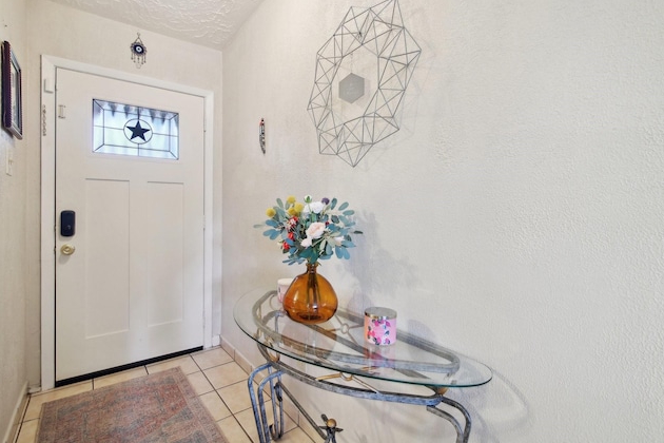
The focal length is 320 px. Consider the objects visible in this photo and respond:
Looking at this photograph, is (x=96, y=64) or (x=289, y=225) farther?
(x=96, y=64)

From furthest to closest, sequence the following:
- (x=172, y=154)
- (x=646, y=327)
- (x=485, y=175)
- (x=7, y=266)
1. (x=172, y=154)
2. (x=7, y=266)
3. (x=485, y=175)
4. (x=646, y=327)

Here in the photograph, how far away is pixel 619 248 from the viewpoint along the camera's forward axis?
64 centimetres

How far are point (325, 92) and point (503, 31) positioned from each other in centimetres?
79

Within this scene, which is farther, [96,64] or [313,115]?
[96,64]

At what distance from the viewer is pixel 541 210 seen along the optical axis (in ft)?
2.46

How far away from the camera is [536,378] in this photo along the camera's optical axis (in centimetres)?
77

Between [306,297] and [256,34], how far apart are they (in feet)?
5.74

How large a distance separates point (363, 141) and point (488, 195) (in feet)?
1.79

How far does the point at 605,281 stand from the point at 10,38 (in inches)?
97.1

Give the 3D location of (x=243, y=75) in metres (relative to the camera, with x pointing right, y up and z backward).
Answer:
(-0.61, 1.00, -2.18)

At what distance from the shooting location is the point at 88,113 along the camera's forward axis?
2.04 meters

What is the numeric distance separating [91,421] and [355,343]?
5.35ft

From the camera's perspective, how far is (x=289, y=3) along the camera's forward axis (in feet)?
5.55

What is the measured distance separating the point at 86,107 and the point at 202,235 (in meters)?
1.11

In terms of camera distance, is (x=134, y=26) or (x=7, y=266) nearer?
(x=7, y=266)

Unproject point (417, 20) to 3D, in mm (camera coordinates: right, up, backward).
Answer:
(279, 652, -1027)

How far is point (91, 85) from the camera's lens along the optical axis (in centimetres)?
205

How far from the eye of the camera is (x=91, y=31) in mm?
2035

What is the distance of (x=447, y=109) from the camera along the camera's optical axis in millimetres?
946

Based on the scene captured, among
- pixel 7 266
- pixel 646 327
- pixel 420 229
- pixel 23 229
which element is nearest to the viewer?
pixel 646 327

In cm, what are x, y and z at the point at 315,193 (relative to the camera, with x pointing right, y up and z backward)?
(-8, 13, -151)

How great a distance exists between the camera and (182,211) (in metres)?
2.39
